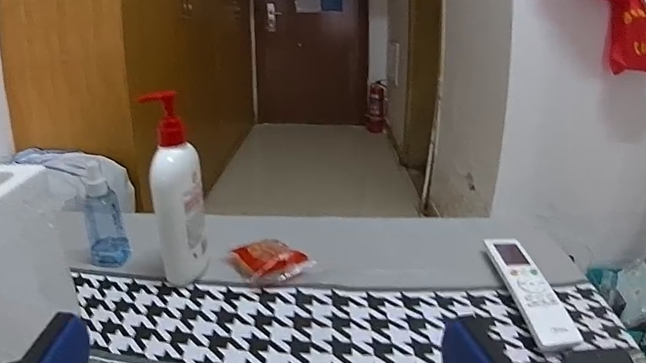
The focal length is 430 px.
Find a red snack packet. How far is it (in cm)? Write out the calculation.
Position in the image: (271, 260)
Endpoints: (233, 266), (308, 255)
Size in the image = √((308 − 233)² + (266 − 255)²) = 76 px
Actual size ≈ 8.4 cm
Depth = focal length × actual size / size in the image = 430 × 8.4 / 76 = 47.5 cm
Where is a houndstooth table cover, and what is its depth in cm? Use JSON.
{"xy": [194, 320], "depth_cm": 39.0}
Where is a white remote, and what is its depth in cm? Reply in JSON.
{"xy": [533, 292], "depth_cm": 35.9}
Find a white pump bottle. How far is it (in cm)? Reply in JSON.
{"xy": [181, 208], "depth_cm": 40.8}
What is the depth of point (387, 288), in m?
0.423
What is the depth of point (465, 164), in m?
1.571
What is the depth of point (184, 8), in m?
1.931
